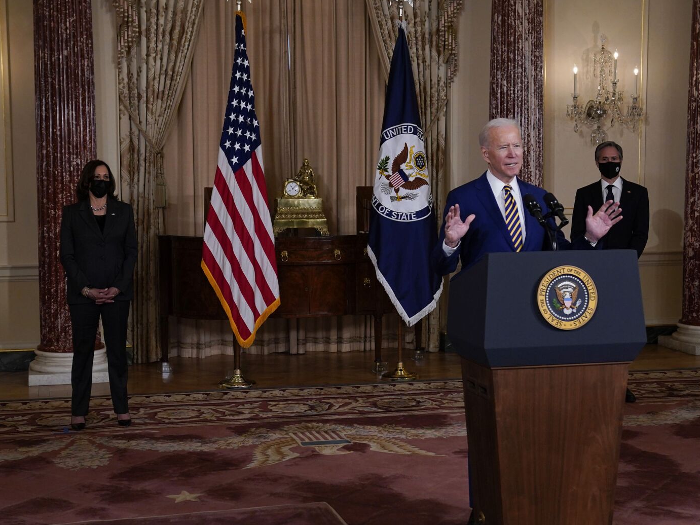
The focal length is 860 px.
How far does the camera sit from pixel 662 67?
346 inches

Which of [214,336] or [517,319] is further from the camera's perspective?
[214,336]

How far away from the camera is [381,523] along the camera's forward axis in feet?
12.2

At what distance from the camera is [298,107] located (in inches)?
323

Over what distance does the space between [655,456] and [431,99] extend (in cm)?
446

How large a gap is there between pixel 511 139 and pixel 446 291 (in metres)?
5.60

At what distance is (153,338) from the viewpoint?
7.77 metres

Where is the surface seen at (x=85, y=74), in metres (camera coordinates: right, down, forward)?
(-2.10, -1.50, 6.79)

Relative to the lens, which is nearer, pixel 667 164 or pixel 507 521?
pixel 507 521

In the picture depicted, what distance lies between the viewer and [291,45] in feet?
26.8

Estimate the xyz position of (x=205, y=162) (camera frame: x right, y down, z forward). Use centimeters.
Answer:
(-136, -94, 805)

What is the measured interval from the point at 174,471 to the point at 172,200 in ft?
12.9

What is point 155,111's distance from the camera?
7674 millimetres

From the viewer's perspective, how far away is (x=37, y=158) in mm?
6832

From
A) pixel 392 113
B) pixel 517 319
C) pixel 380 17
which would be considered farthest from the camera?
pixel 380 17

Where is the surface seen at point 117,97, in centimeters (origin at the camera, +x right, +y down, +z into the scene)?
(-208, -148, 764)

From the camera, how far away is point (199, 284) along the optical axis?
7017mm

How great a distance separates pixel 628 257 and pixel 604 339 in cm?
30

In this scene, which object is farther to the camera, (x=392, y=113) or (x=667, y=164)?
(x=667, y=164)

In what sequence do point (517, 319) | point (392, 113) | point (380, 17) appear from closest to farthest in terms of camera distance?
point (517, 319)
point (392, 113)
point (380, 17)

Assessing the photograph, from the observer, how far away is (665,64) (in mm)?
8797

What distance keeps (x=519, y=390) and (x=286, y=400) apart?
3.46 m

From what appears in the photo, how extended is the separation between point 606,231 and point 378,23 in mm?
5441
